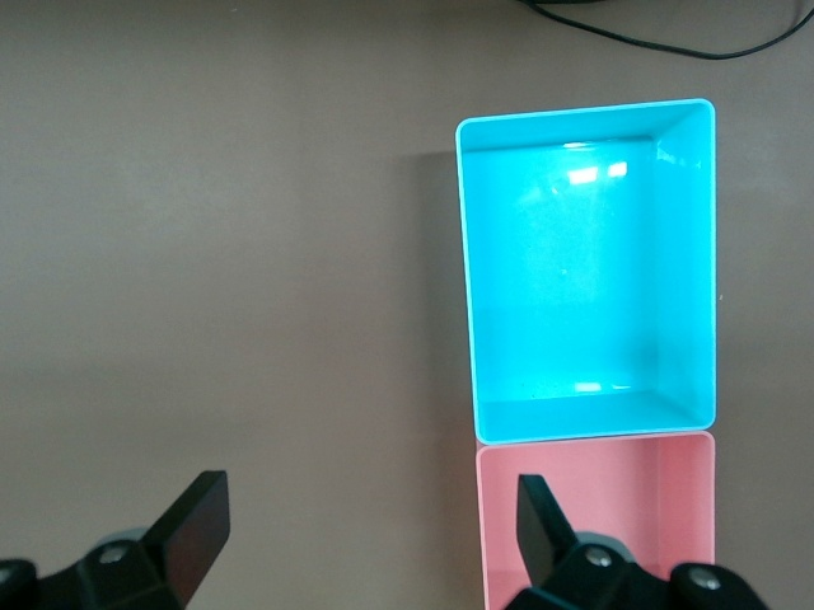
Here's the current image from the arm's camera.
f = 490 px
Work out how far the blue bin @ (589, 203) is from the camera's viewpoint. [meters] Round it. The depth is 0.57 meters.
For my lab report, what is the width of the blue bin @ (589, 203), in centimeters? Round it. About 25 centimeters, judging by the image.
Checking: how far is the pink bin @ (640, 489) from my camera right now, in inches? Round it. Roughly 24 inches from the viewpoint.
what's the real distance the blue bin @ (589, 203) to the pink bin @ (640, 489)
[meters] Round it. Around 0.35 meters.
